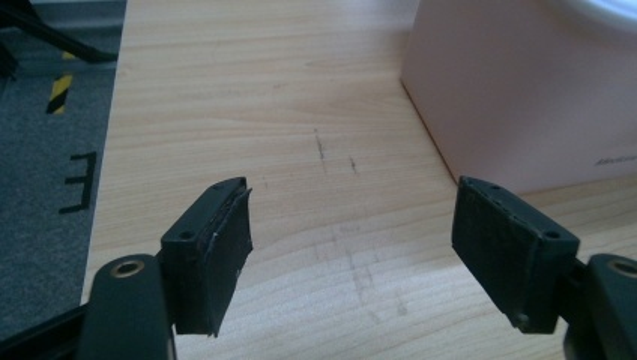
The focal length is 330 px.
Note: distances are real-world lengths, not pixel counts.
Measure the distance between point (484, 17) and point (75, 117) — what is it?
1161mm

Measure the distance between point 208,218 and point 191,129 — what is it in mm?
186

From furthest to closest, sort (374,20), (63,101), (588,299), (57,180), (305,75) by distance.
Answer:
(63,101), (57,180), (374,20), (305,75), (588,299)

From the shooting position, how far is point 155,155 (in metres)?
0.227

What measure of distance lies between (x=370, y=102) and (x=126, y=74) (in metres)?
0.205

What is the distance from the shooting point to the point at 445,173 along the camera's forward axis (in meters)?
0.236

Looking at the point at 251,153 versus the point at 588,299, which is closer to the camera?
the point at 588,299

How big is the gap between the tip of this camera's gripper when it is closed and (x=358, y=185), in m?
0.113

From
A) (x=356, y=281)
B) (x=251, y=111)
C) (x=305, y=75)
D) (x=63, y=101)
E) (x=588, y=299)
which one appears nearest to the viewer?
(x=588, y=299)

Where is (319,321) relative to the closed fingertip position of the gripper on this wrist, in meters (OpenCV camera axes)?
(-0.009, 0.068, 0.060)

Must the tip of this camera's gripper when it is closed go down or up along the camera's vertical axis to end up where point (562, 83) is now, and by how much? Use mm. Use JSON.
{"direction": "up", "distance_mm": 53}

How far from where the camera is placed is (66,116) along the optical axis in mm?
984

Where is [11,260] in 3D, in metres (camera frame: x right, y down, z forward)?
(-0.709, 0.185, 0.747)

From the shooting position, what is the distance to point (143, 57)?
0.932ft

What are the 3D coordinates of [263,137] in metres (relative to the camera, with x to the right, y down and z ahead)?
(-0.041, -0.032, 0.243)

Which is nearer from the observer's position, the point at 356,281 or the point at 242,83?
the point at 356,281

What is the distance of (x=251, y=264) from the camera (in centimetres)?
18.8

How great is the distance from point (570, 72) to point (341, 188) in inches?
5.34

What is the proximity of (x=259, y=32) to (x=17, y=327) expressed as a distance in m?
0.807

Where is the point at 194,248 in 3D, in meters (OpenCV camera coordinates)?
(-0.026, 0.014, 0.067)

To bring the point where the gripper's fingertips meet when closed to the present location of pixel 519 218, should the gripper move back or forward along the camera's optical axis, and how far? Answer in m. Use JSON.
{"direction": "back", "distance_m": 0.039}

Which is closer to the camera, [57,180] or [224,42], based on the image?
[224,42]

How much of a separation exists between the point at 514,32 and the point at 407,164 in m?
0.104

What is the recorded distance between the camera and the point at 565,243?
6.7 centimetres

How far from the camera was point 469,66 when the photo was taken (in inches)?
7.84

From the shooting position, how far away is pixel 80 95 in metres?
1.036

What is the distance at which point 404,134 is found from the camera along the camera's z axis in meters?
0.255
